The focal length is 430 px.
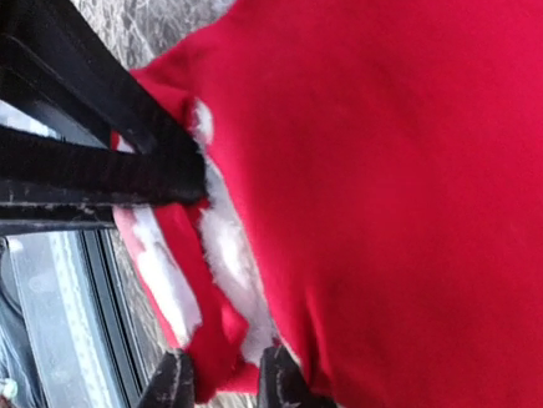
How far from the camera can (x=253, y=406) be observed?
103 millimetres

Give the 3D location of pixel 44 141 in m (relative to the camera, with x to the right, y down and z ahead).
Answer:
(-0.041, -0.012, 0.069)

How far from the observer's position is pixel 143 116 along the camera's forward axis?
8.8 cm

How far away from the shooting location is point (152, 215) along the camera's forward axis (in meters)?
0.09

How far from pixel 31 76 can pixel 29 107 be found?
0.037ft

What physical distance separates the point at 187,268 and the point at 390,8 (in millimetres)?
65

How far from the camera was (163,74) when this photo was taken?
0.318 ft

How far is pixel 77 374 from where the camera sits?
268 millimetres

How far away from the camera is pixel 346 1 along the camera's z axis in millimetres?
59

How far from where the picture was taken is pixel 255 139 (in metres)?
0.07

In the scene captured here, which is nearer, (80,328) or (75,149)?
(75,149)

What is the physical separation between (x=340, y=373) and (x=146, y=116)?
6.5 cm

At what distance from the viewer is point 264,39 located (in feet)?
0.24

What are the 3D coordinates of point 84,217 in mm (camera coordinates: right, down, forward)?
(-40, 3, 86)

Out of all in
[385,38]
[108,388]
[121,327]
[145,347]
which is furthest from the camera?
[108,388]

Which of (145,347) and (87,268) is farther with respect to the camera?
(87,268)

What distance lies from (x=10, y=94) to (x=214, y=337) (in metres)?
0.08

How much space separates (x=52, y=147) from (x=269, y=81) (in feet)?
0.13

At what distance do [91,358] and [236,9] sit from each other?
22.0 cm

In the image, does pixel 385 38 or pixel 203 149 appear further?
pixel 203 149

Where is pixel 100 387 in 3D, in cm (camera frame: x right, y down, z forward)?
(-9.8, 10.7, 21.9)

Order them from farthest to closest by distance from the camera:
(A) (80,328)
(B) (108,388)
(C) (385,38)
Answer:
(A) (80,328), (B) (108,388), (C) (385,38)

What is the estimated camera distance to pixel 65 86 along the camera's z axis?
88 mm
